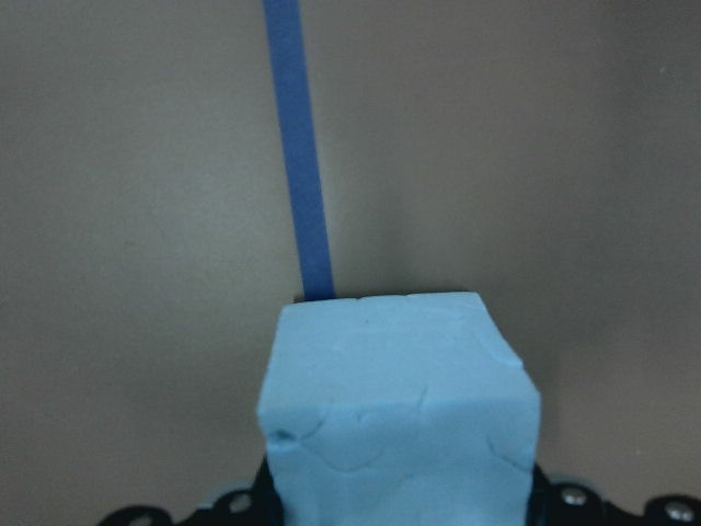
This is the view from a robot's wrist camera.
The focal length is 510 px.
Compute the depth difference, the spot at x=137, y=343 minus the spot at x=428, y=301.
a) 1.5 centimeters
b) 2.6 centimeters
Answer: b
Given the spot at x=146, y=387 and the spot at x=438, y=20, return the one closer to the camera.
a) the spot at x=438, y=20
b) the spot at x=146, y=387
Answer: a
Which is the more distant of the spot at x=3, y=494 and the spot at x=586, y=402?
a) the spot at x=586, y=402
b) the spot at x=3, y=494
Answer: b
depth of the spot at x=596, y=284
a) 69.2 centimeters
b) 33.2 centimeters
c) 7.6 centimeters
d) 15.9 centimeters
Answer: d
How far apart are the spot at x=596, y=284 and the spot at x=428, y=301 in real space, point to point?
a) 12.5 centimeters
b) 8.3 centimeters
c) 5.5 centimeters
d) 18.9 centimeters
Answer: c
